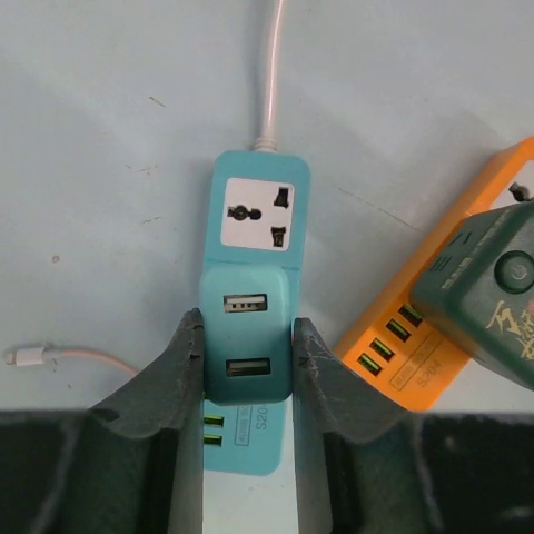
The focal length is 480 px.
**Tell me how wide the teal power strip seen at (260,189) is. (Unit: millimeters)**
About 27 millimeters across.

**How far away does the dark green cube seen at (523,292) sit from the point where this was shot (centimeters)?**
I'd estimate 17.2 centimeters.

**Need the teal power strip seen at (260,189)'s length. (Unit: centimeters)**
It comes to about 15.7 centimeters.

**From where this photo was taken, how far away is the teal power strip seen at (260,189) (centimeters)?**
23.5 centimeters or so.

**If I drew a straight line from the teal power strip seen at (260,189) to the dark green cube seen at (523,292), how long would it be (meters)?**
Best guess: 0.124 meters.

